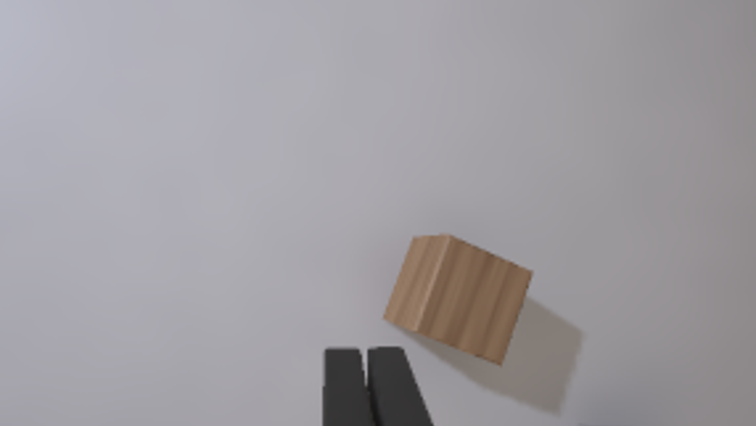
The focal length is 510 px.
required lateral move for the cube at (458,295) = right
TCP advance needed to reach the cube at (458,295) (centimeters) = 6.9
